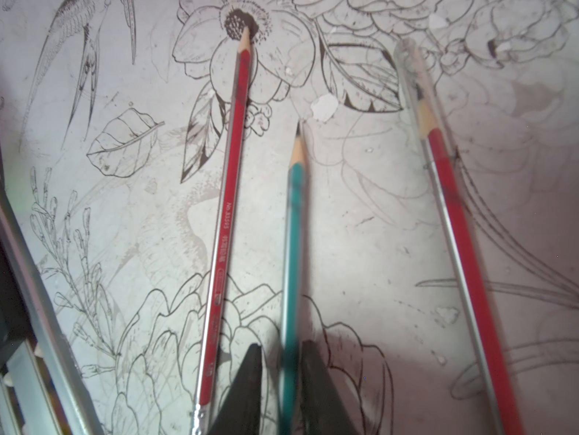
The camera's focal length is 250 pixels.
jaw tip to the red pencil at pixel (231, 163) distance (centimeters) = 8
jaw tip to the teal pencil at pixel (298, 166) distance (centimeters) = 7
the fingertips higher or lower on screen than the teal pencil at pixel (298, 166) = lower
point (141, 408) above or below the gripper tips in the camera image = below
